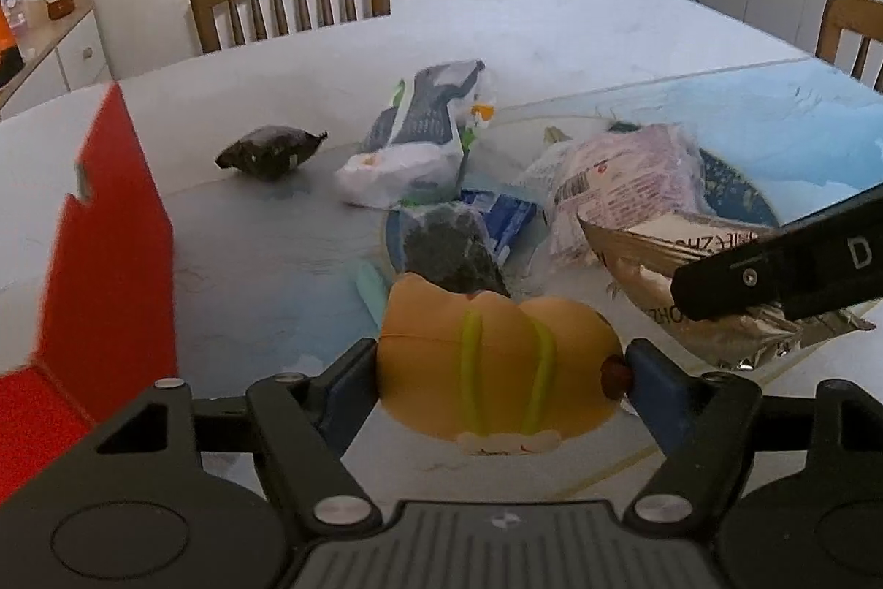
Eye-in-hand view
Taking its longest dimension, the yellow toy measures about 6 centimetres.
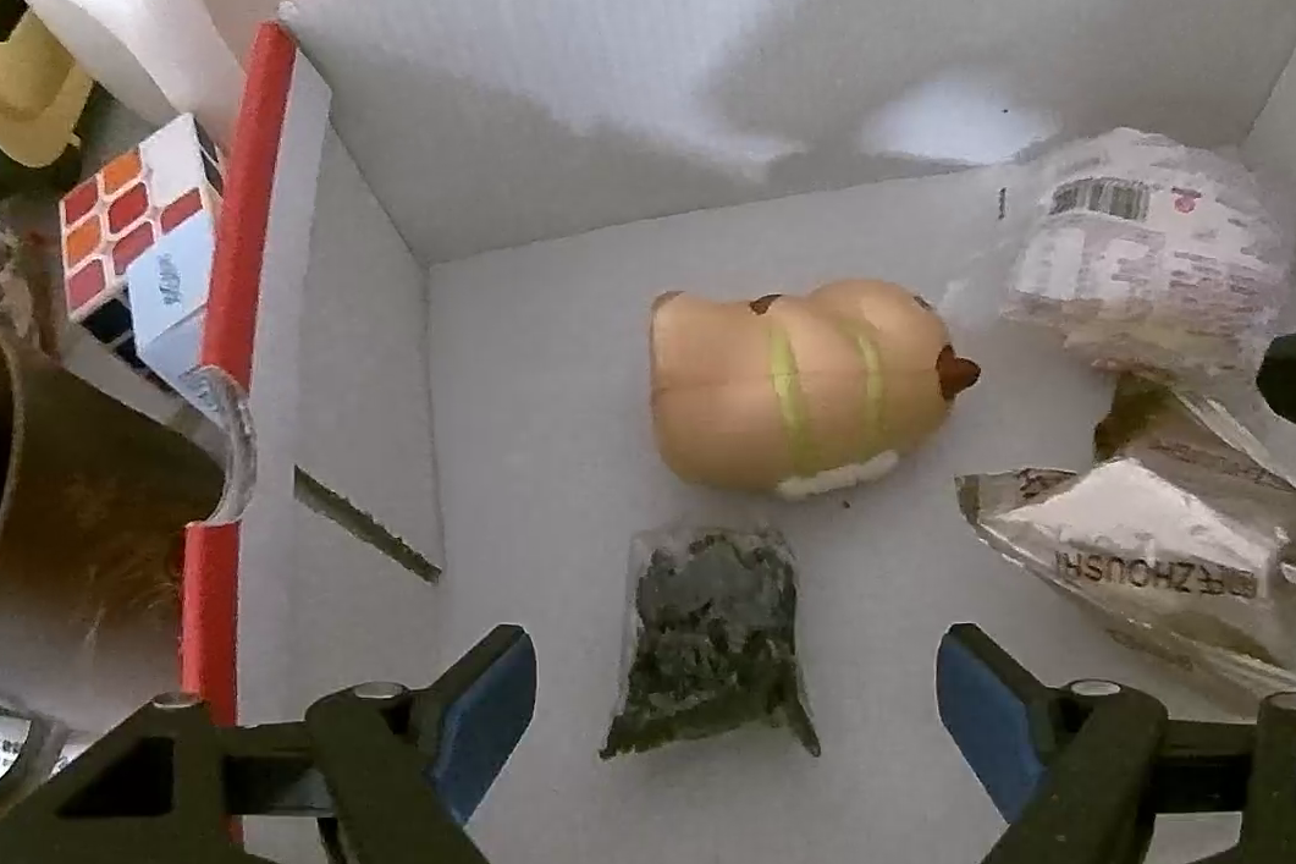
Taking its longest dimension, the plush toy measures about 8 centimetres.
